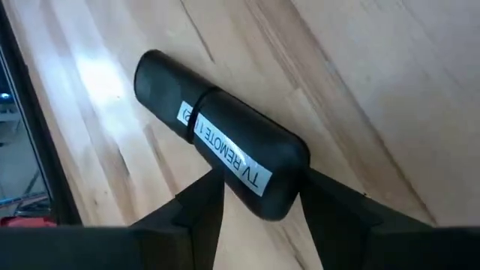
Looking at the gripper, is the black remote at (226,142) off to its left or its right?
Left, as far as I can tell.

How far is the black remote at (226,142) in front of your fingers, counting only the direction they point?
About 1.3 centimetres, forward only.

